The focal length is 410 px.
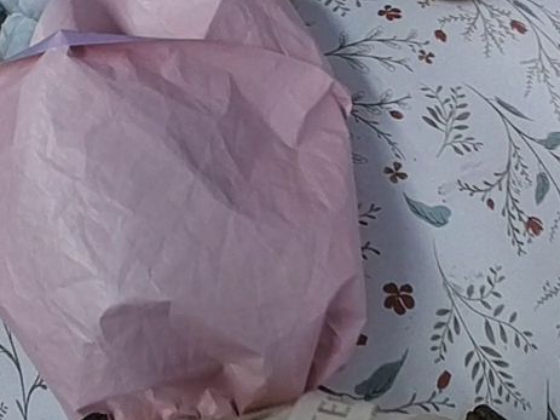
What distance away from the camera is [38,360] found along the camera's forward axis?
0.354 ft

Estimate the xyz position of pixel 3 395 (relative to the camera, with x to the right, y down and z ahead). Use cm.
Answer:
(-15.9, 10.4, 18.2)

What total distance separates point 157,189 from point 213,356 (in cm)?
5.0

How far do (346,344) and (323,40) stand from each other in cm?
20.0

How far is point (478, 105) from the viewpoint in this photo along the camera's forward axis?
0.769ft

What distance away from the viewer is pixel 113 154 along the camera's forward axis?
109mm

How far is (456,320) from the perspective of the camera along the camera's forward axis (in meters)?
0.190

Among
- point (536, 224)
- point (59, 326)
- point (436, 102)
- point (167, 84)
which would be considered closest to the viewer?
point (59, 326)

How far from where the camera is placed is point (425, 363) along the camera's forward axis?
18.3cm

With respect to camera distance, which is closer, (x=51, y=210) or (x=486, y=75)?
(x=51, y=210)

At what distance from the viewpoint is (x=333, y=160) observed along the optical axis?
155 millimetres

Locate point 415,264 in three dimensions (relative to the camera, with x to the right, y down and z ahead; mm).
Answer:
(69, 27, 201)

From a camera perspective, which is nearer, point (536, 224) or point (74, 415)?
point (74, 415)

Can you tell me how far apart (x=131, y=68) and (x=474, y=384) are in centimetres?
20.3

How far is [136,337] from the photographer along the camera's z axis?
0.350ft

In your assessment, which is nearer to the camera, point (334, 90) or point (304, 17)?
point (334, 90)

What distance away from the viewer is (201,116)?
0.127 meters

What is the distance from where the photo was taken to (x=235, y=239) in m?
0.118

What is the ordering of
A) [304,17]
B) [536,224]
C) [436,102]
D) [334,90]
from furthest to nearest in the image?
[304,17] > [436,102] > [536,224] > [334,90]

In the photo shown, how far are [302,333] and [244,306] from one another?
0.067ft

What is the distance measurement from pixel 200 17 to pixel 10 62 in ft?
0.234

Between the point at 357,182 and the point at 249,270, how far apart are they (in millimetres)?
117

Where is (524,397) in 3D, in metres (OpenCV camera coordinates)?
(0.127, 0.096, 0.172)
